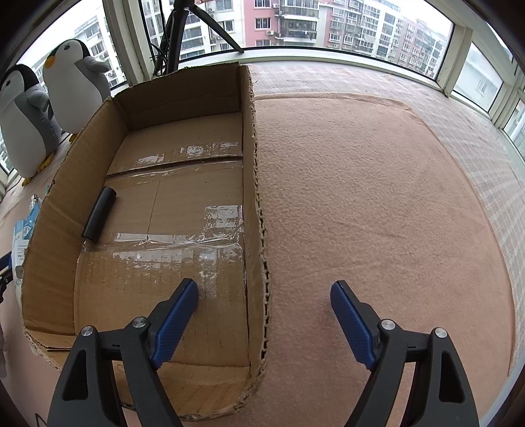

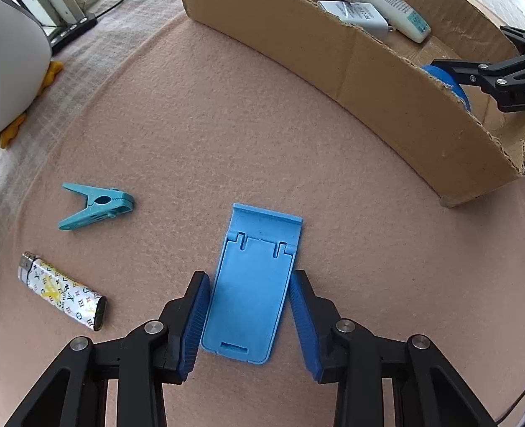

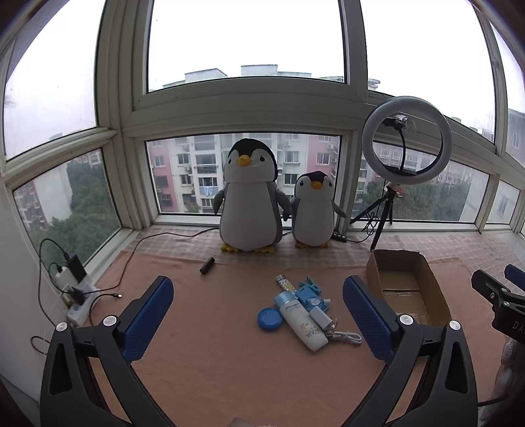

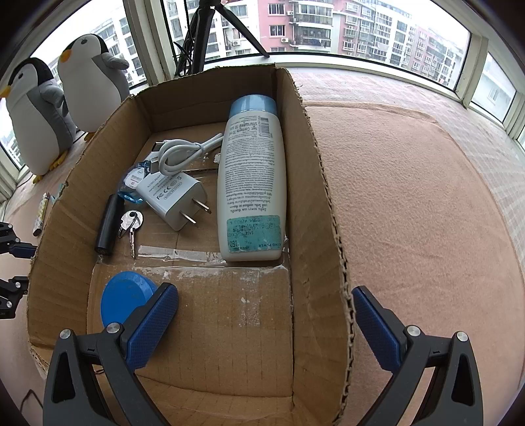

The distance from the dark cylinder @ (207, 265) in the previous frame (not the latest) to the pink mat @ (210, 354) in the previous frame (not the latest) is 0.229 m.
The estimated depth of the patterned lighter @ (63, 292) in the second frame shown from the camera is 0.107 m.
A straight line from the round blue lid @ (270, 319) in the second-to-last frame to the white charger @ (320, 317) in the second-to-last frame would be 0.090 m long.
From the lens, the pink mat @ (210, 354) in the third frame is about 0.282 m away.
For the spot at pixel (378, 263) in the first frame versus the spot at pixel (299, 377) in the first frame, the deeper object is the spot at pixel (378, 263) in the first frame.
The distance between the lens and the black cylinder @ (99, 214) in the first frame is 0.123 m.
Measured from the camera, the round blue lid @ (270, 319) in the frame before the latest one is 0.332 m away.
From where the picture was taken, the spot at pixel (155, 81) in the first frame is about 0.134 m away.
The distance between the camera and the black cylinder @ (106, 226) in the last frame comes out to 0.115 m.
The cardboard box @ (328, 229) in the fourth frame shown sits 0.061 m from the camera.
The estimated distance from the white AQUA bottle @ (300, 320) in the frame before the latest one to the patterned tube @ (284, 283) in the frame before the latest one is 0.111 m.
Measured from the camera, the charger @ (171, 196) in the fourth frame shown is 0.108 m away.
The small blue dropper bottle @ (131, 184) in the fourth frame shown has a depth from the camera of 0.124 m.
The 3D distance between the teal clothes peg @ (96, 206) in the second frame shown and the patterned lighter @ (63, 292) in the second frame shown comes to 0.054 m.
